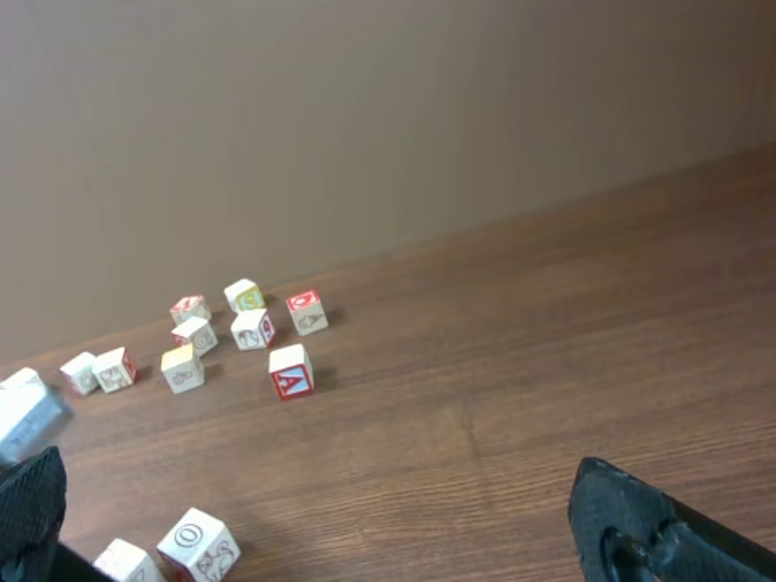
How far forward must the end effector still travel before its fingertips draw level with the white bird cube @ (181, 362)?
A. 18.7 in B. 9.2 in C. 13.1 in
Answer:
C. 13.1 in
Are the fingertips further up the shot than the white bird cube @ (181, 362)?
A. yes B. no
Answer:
B. no
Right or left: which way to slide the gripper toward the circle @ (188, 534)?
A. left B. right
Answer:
A. left
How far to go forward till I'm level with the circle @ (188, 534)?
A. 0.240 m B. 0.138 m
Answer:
B. 0.138 m
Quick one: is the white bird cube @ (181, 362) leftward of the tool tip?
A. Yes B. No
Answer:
A. Yes
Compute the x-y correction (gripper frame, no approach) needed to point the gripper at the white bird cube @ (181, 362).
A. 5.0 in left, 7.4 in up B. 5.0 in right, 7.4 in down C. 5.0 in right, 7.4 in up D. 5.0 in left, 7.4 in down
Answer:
D. 5.0 in left, 7.4 in down
